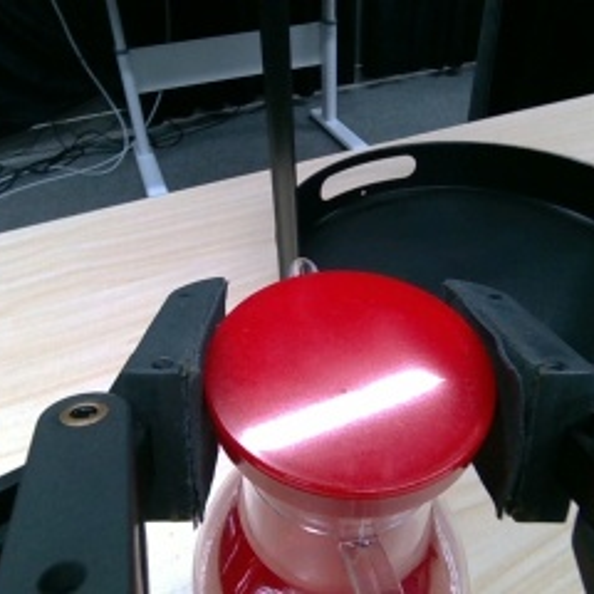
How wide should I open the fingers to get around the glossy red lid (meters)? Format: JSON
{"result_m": 0.043}
